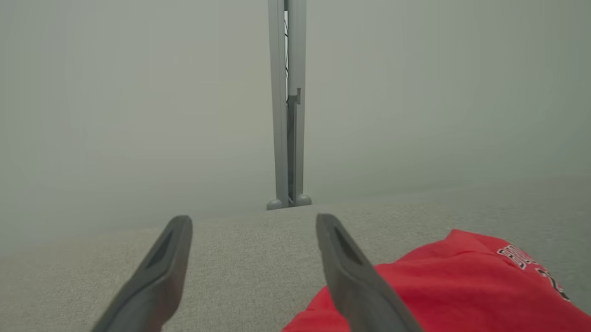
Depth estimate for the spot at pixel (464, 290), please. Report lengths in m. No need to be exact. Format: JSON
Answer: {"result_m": 0.23}
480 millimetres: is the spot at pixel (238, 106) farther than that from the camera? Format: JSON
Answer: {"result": true}
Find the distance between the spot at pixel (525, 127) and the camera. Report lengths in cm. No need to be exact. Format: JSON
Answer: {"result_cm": 85}
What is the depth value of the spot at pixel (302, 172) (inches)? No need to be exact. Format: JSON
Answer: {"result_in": 31}
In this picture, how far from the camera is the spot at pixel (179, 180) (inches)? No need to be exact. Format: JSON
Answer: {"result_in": 28}
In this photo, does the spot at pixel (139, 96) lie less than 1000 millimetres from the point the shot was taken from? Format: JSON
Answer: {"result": true}
